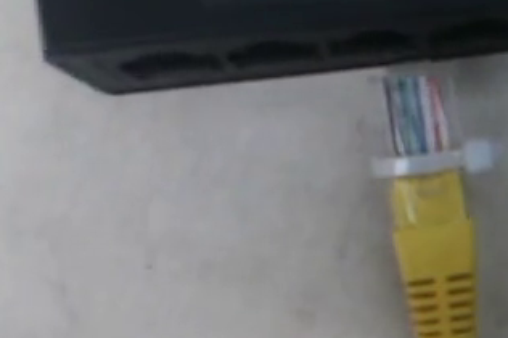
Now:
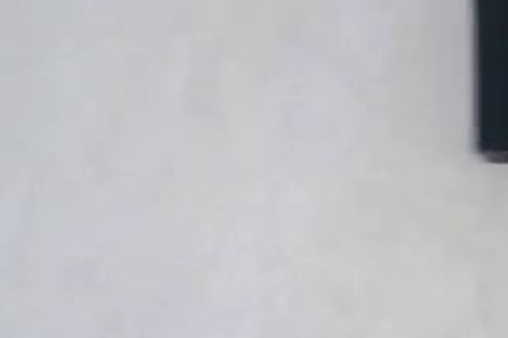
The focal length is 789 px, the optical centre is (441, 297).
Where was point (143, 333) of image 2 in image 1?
out of view
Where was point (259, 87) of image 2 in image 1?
out of view
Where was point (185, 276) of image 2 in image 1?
out of view
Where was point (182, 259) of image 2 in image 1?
out of view
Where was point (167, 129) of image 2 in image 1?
out of view
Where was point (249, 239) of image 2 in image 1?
out of view
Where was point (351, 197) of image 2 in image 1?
out of view
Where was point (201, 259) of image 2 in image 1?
out of view
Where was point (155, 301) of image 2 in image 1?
out of view
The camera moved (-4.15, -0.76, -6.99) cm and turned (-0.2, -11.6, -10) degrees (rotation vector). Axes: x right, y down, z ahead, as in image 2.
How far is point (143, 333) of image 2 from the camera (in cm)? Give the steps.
In image 1: out of view, so can't triangulate
Depth ≈ 21.3 cm
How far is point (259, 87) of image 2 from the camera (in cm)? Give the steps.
In image 1: out of view, so can't triangulate
Depth ≈ 20.2 cm
